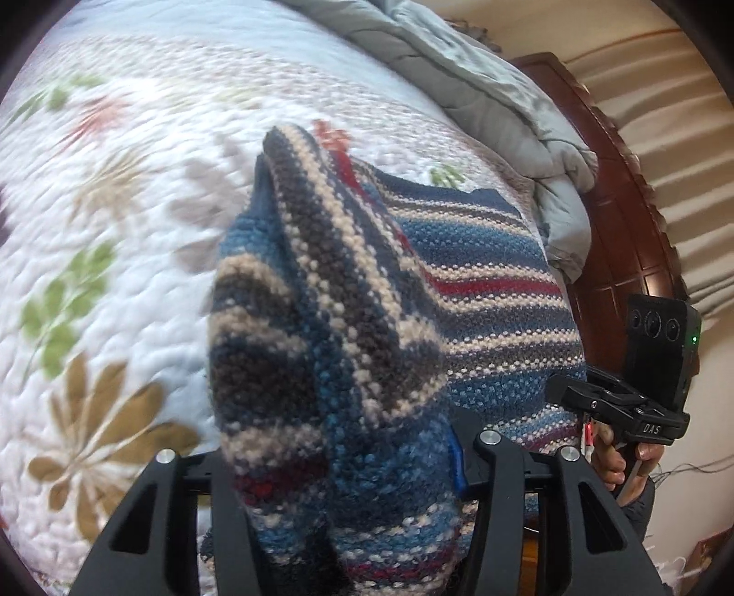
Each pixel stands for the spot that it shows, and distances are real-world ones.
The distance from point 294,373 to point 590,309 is 1185 mm.
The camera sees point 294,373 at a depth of 68 mm.
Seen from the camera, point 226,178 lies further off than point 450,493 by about 141 mm.
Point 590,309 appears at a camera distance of 846 mm.
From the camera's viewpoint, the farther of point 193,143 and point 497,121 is point 497,121.
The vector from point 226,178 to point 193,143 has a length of 56 mm.
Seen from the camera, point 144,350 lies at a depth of 127 mm.
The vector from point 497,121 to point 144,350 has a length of 837 mm.
